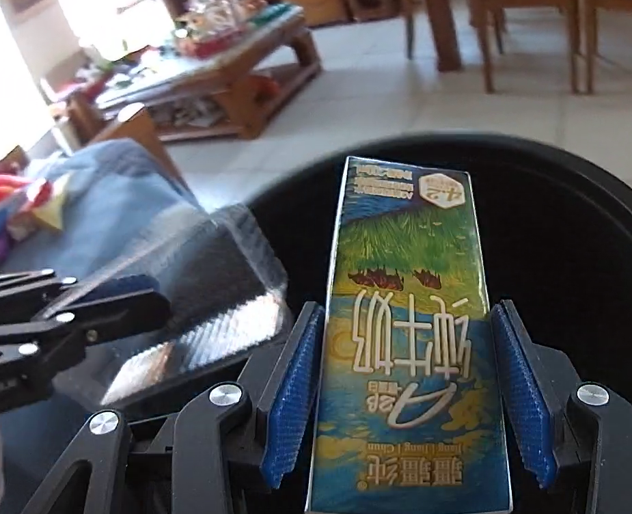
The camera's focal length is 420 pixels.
Between pixel (602, 405) and pixel (443, 104), what's closest to the camera?
pixel (602, 405)
From where this photo was taken, how far away is pixel (321, 504)? I need it in centimeters. Digits only.
8.2
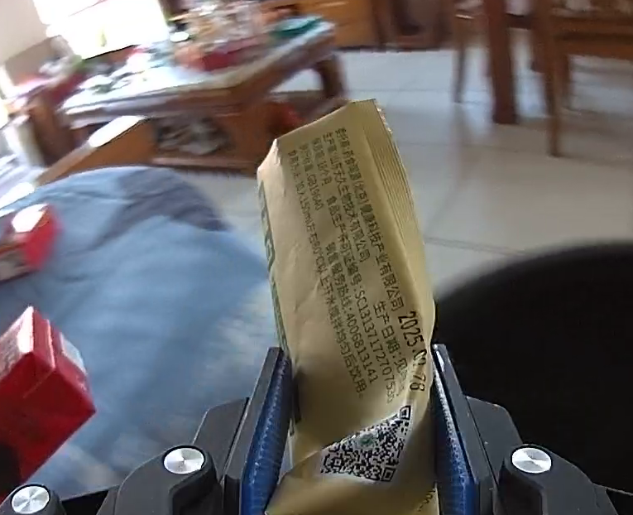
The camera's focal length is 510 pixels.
Between pixel (407, 110) and pixel (244, 494), what's closest to the camera?
pixel (244, 494)
From where this photo was taken, how far away is pixel (477, 67)? I need it in centimeters. Digits only.
263.1
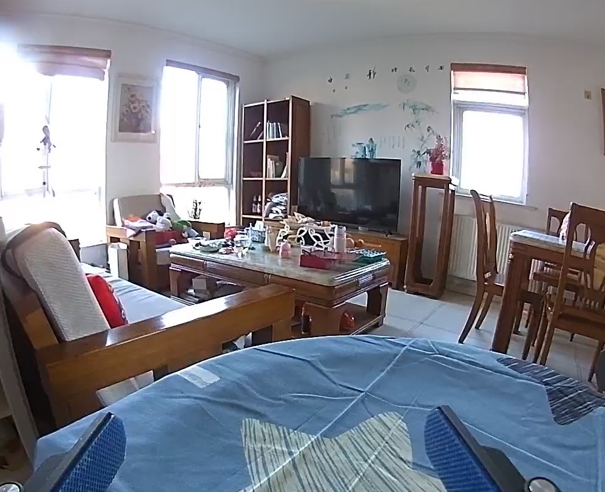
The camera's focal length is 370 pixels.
Between pixel (352, 395) and pixel (203, 153), what's closest to the camera?
pixel (352, 395)
From where this photo was taken, how far away is pixel (256, 154)? I need it in centimeters. Digits only.
465.6
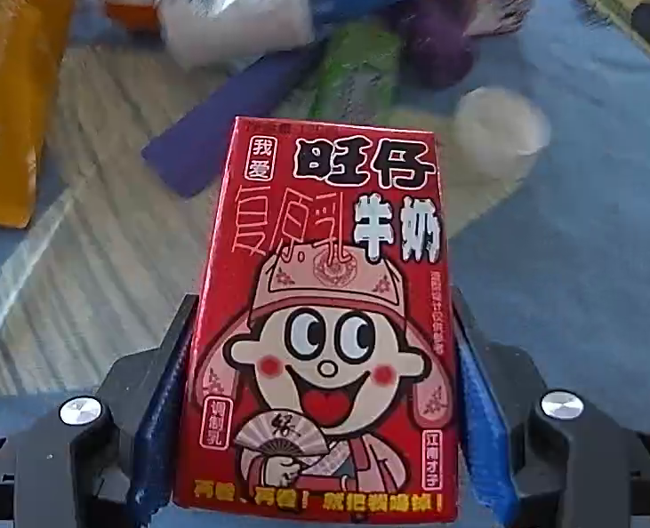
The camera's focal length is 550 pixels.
Between pixel (329, 235) and pixel (145, 156), what's closest to the camera?
pixel (329, 235)
From where this photo was taken, how far away is pixel (443, 448)? I need it in centimeters. Digits only.
8.4
